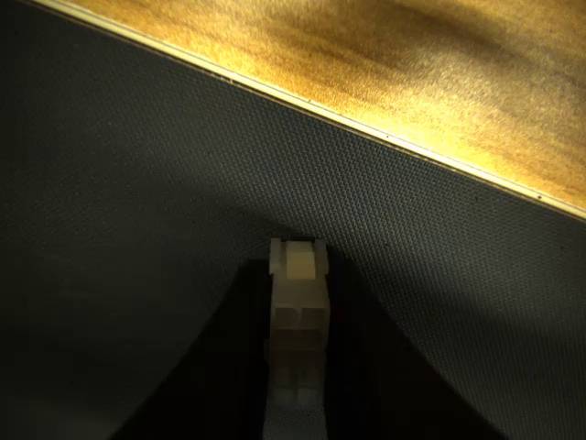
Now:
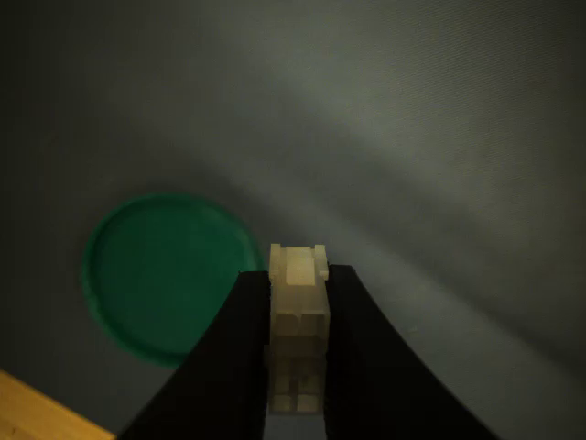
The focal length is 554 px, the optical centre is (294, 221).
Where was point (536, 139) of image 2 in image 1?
out of view
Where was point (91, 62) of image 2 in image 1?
out of view
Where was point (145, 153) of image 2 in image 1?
out of view
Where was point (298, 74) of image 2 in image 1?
out of view
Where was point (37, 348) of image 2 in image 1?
out of view
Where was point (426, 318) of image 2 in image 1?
out of view
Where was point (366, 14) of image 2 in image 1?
out of view
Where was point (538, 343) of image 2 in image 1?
out of view
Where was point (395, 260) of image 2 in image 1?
out of view
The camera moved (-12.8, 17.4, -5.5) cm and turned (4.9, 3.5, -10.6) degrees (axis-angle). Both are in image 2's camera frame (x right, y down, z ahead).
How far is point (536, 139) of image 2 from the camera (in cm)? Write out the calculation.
In image 1: out of view, so can't triangulate
Depth ≈ 19.8 cm
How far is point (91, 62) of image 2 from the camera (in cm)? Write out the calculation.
In image 1: out of view, so can't triangulate
Depth ≈ 19.9 cm
